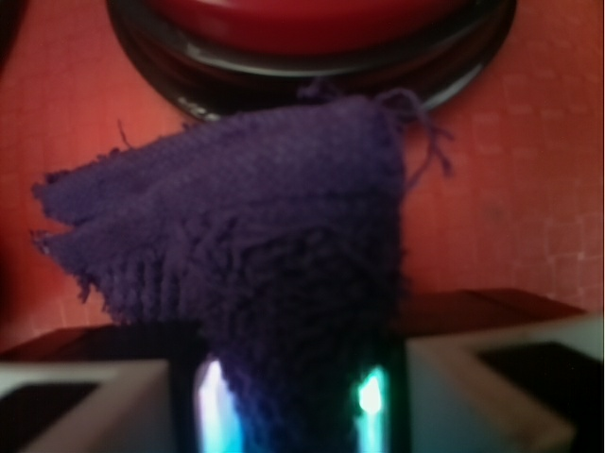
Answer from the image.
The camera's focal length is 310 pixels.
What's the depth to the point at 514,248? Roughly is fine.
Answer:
roughly 6 cm
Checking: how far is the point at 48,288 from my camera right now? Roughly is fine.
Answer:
roughly 7 cm
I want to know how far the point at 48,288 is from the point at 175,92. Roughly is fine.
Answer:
roughly 6 cm
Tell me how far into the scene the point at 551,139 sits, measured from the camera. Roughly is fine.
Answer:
roughly 6 cm
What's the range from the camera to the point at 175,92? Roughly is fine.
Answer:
roughly 6 cm
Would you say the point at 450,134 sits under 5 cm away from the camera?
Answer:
no
